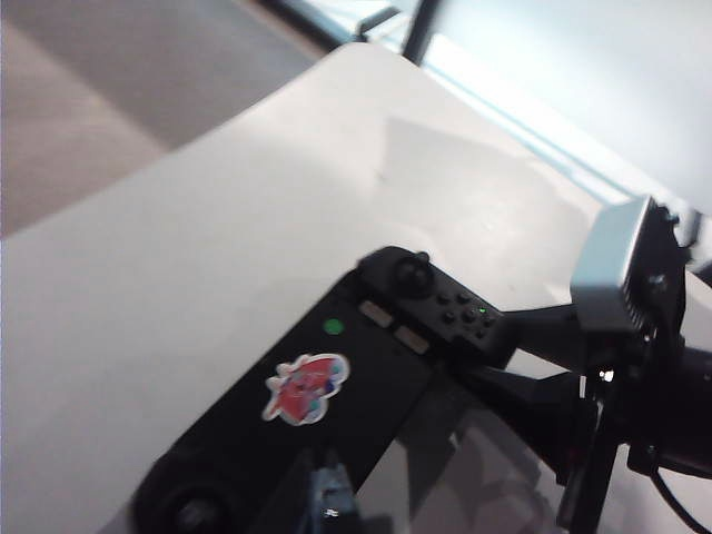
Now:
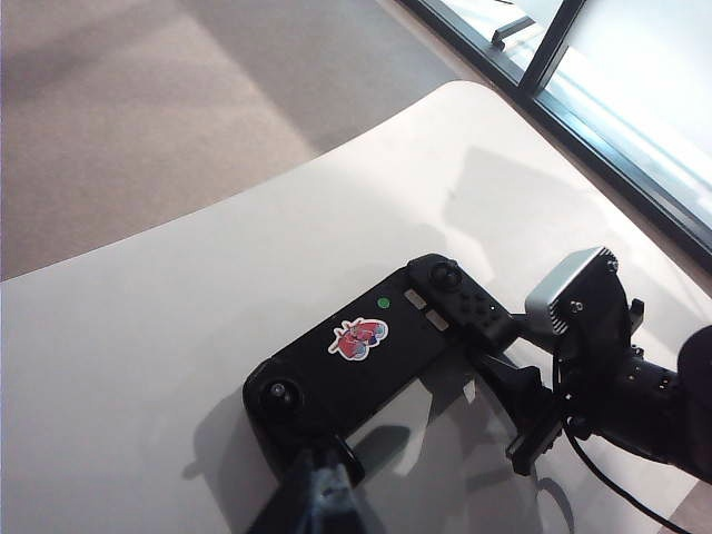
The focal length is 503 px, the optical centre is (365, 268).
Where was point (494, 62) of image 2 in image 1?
hidden
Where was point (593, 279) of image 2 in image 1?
[650, 247]
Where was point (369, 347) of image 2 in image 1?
[326, 398]
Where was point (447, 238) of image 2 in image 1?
[388, 229]
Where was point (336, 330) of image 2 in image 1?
[270, 382]
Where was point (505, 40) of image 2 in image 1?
[370, 33]
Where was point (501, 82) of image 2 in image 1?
hidden
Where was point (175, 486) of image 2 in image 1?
out of view
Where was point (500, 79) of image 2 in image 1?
hidden
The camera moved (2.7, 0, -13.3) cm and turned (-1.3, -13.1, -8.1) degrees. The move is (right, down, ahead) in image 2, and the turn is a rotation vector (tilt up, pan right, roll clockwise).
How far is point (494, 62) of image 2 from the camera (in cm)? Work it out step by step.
Same point in image 1: hidden, so can't triangulate
Depth ≈ 170.1 cm
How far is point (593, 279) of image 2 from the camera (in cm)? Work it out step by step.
Same point in image 1: (650, 247)
Lens distortion: small
Without the rotation = (650, 247) rotated by (1.3, 13.1, 8.1) degrees = (829, 288)
Shift in x = 829 − 593 = 236 px
Pixels from centre = 829 − 365 = 464 px
Depth = (focal length × move right − pixels from centre × move ahead) / shift = (503 × 2.7 − 464 × (-13.3)) / 236 = (1358.1 − (-6171.2)) / 236 = 7529.3 / 236 = 31.9 cm
